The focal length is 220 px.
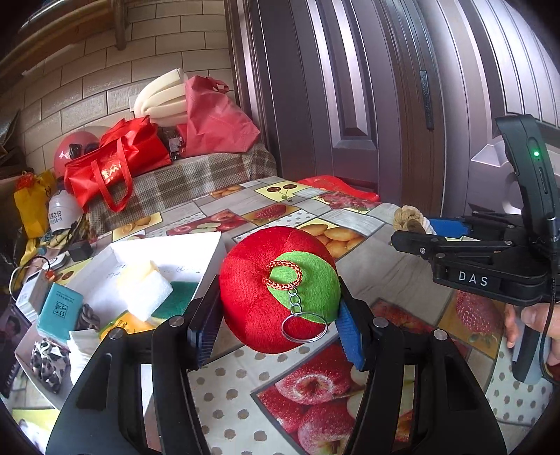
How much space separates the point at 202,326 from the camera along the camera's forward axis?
73mm

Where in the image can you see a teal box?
[60, 312]

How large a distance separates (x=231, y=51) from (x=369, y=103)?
2.381 feet

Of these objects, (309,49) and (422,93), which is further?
(309,49)

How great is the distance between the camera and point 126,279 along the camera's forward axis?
25.4 cm

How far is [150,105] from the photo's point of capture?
0.604 meters

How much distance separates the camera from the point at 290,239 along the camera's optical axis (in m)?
0.103

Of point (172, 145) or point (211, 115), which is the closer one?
point (211, 115)

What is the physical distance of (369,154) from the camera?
671mm

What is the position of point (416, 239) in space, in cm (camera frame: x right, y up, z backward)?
(11.2, -0.9, -14.7)

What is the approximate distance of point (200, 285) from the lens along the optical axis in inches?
8.15

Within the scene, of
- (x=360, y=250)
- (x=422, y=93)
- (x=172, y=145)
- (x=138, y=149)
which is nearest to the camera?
(x=360, y=250)

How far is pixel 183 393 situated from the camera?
0.042 m

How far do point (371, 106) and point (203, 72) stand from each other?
84.9 cm

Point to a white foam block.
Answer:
(144, 286)

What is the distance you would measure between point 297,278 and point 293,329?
0.021 meters

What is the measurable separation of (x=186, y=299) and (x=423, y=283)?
0.869 feet

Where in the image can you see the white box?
[210, 252]

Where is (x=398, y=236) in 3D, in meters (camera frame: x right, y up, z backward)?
(0.105, -0.006, -0.165)

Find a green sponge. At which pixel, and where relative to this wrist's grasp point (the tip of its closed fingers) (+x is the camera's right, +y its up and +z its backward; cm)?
(177, 297), offset (-10.5, -3.7, -7.2)

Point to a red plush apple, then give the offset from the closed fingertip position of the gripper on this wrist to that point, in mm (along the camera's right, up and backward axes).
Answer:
(259,291), offset (-7, 9, 44)

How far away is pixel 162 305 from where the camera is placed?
7.51 inches
